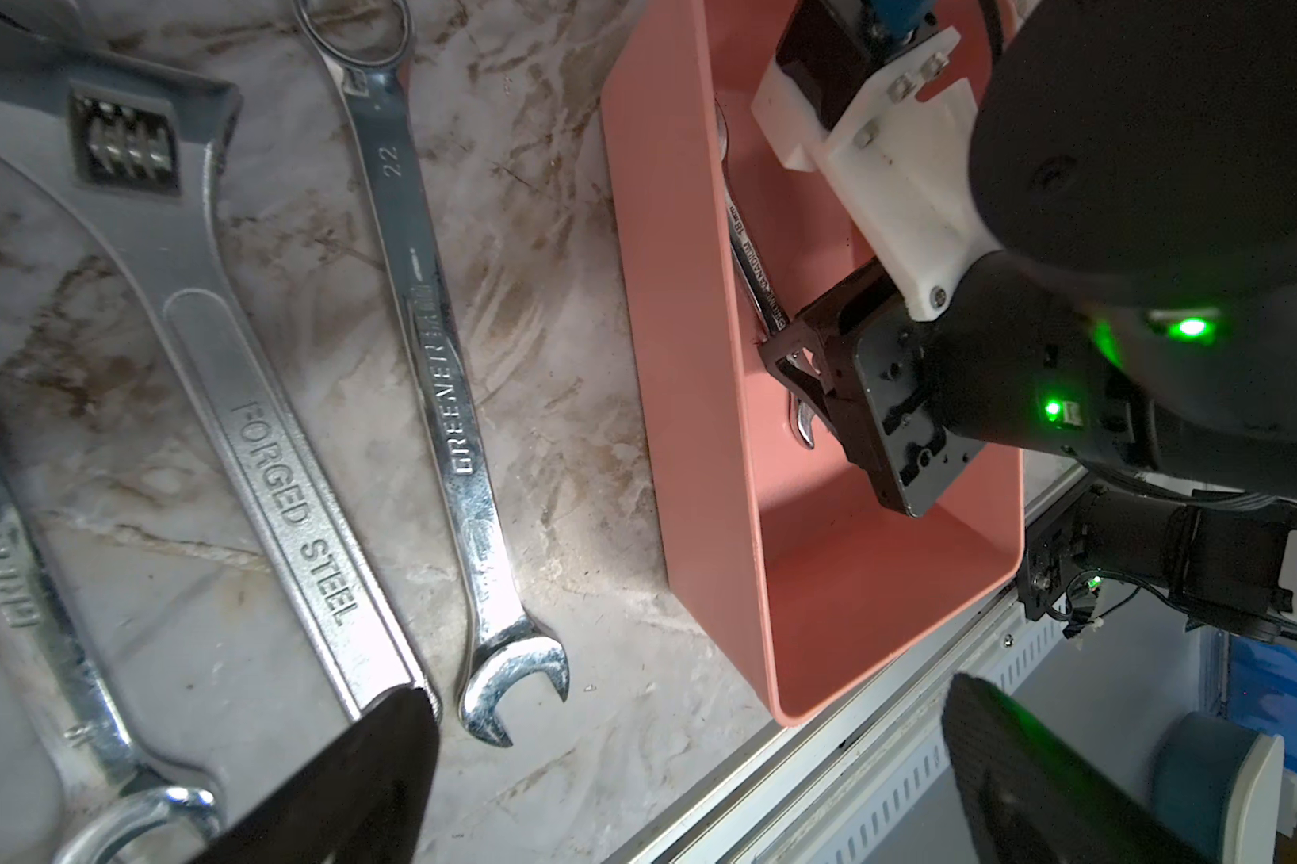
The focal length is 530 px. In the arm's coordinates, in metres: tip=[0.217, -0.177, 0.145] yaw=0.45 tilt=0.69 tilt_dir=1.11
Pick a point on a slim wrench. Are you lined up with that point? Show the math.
Slim wrench: pixel (512, 651)
Where the gripper would land if lowered vertically: (504, 523)
Offset right in the image ≈ 0.002 m
Offset up in the image ≈ -0.047 m
Image right, in the arm's axes = (cos(yaw), sin(yaw)) = (cos(0.45), sin(0.45)) = (0.900, 0.435)
Image up, in the arm's axes = (-sin(yaw), cos(yaw)) = (-0.435, 0.900)
Move = offset right × image right + offset up × image up = 0.002 × (0.900, 0.435) + (-0.047) × (-0.435, 0.900) = (0.022, -0.041) m
New position = tip + move = (0.217, -0.177) + (0.022, -0.041) = (0.239, -0.218) m
Distance to move = √(0.022² + (-0.041)²) = 0.047 m
Lined up (within 0.02 m)? 0.047 ≥ 0.02, so no
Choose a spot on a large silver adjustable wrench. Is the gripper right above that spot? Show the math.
Large silver adjustable wrench: pixel (110, 128)
Where the gripper would land if lowered vertically: (504, 523)
Offset right in the image ≈ -0.096 m
Offset up in the image ≈ 0.113 m
Image right, in the arm's axes = (cos(yaw), sin(yaw)) = (cos(0.45), sin(0.45)) = (0.900, 0.435)
Image up, in the arm's axes = (-sin(yaw), cos(yaw)) = (-0.435, 0.900)
Move = offset right × image right + offset up × image up = -0.096 × (0.900, 0.435) + 0.113 × (-0.435, 0.900) = (-0.136, 0.060) m
New position = tip + move = (0.217, -0.177) + (-0.136, 0.060) = (0.081, -0.117) m
Distance to move = √((-0.136)² + 0.060²) = 0.149 m
Lined up (within 0.02 m)? 0.149 ≥ 0.02, so no
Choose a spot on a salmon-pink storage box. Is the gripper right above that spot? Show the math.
Salmon-pink storage box: pixel (813, 581)
Where the gripper would land if lowered vertically: (504, 523)
Offset right in the image ≈ 0.138 m
Offset up in the image ≈ -0.041 m
Image right, in the arm's axes = (cos(yaw), sin(yaw)) = (cos(0.45), sin(0.45)) = (0.900, 0.435)
Image up, in the arm's axes = (-sin(yaw), cos(yaw)) = (-0.435, 0.900)
Move = offset right × image right + offset up × image up = 0.138 × (0.900, 0.435) + (-0.041) × (-0.435, 0.900) = (0.142, 0.023) m
New position = tip + move = (0.217, -0.177) + (0.142, 0.023) = (0.359, -0.154) m
Distance to move = √(0.142² + 0.023²) = 0.144 m
Lined up (within 0.02 m)? 0.144 ≥ 0.02, so no
